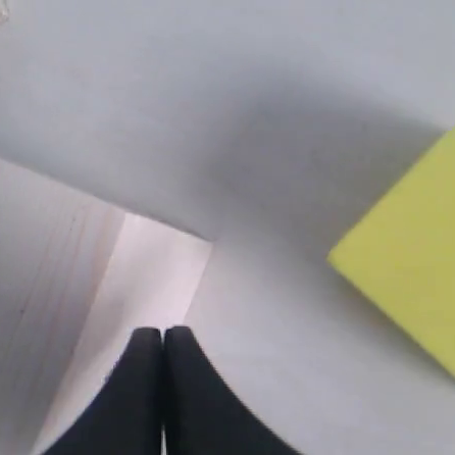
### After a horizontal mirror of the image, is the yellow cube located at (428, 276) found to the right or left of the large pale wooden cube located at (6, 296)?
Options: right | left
left

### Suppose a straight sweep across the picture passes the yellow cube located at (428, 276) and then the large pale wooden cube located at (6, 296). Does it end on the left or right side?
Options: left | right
left

